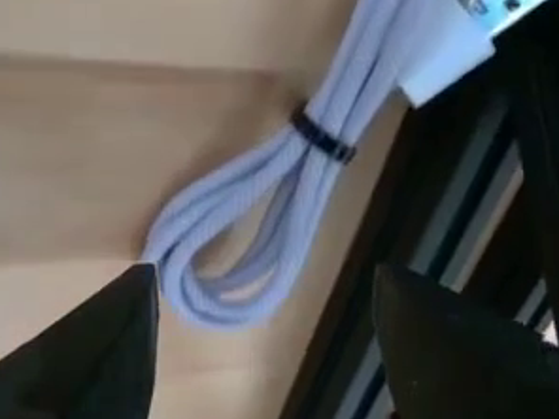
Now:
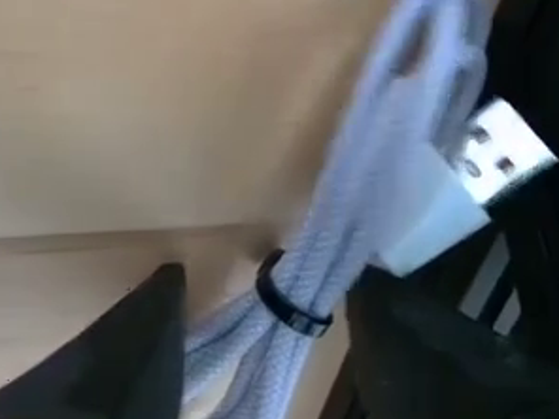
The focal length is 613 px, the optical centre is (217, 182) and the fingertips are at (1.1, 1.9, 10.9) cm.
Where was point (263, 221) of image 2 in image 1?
[297, 71]
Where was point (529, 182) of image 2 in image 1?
[530, 13]
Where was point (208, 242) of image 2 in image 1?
[246, 93]
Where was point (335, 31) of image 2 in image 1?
out of view
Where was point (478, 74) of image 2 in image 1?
out of view
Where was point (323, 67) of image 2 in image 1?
out of view
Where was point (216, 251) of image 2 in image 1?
[251, 104]
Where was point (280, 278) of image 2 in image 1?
[314, 105]
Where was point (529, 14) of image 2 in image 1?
out of view
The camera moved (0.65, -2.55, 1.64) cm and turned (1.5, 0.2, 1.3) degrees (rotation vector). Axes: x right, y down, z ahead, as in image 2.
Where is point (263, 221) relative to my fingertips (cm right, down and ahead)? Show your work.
In image 1: (297, 71)
Lens distortion: small
Without the rotation = (297, 71) rotated by (-1.5, -0.2, -1.3) degrees = (292, 86)
Disparity in y = 86 - 221 = -135 px
Pixels from centre = 86 - 182 = -96 px
Depth = (focal length * move down - pixels from centre * move ahead) / disparity = (613 * (-2.55) - (-96) * 1.64) / (-135) = (-1563.15 - (-157.44)) / (-135) = -1405.71 / (-135) = 10.4 cm
Right of the camera = (x - centre x) * depth / focal length = (263 - 217) * 10.4 / 613 = 0.8 cm
Down from the camera = (y - centre y) * depth / focal length = (221 - 182) * 10.4 / 613 = 0.7 cm
From the fingertips = (right, down, depth) - fingertips = (0.8, 0.7, 10.4) - (1.1, 1.9, 10.9) = (-0.3, -1.2, -0.5) cm
Would closing now pinch that exact spot? maybe
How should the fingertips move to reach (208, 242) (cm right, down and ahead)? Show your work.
In image 1: (246, 93)
Lens distortion: small
Without the rotation = (246, 93) rotated by (-1.5, -0.2, -1.3) degrees = (242, 109)
Disparity in y = 109 - 242 = -133 px
Pixels from centre = 109 - 182 = -73 px
Depth = (focal length * move down - pixels from centre * move ahead) / disparity = (613 * (-2.55) - (-73) * 1.64) / (-133) = (-1563.15 - (-119.72)) / (-133) = -1443.43 / (-133) = 10.9 cm
Right of the camera = (x - centre x) * depth / focal length = (208 - 217) * 10.9 / 613 = -0.2 cm
Down from the camera = (y - centre y) * depth / focal length = (242 - 182) * 10.9 / 613 = 1.1 cm
From the fingertips = (right, down, depth) - fingertips = (-0.2, 1.1, 10.9) - (1.1, 1.9, 10.9) = (-1.3, -0.8, 0.0) cm
Would closing now pinch that exact spot? yes
